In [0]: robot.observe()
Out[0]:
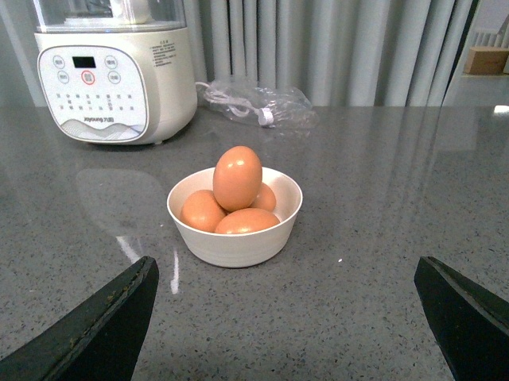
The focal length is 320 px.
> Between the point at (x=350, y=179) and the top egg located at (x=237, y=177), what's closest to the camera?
Going with the top egg located at (x=237, y=177).
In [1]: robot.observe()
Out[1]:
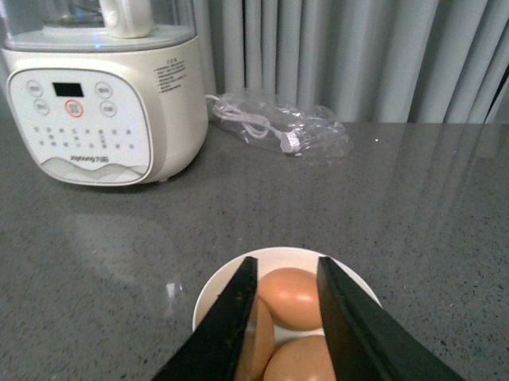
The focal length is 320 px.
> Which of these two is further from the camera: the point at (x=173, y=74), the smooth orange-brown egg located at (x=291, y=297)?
Looks like the point at (x=173, y=74).
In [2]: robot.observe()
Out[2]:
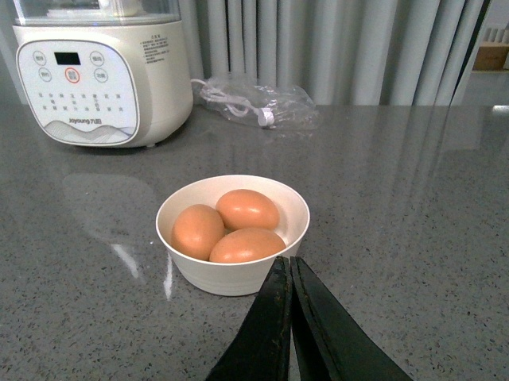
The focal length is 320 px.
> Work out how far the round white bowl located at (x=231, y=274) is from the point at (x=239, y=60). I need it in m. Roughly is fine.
Estimated: 0.54m.
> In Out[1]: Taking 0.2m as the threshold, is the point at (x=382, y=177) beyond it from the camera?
Yes
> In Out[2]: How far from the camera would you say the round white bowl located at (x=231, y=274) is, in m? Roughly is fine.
Looks like 0.20m.
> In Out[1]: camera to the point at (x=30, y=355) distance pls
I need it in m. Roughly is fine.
0.22m from the camera.
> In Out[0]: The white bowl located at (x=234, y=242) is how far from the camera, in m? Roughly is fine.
It's roughly 0.24m from the lens.
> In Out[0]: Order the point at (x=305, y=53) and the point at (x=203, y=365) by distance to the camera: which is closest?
Pretty sure it's the point at (x=203, y=365).
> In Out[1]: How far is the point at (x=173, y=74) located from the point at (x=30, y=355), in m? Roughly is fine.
The distance is about 0.28m.
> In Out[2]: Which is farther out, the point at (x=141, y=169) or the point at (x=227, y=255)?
The point at (x=141, y=169) is deeper.
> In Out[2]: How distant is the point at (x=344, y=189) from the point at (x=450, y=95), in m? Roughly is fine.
Straight line: 0.48m.
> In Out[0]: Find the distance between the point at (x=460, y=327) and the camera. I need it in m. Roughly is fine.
Maybe 0.08m.
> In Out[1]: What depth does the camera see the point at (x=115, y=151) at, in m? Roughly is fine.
Looks like 0.35m.
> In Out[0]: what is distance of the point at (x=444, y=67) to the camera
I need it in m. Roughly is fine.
About 0.66m from the camera.
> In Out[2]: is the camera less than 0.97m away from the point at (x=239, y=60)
Yes
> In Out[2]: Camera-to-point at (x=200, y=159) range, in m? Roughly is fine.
The depth is 0.44m.
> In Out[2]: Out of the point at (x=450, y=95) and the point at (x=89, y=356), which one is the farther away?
That's the point at (x=450, y=95).
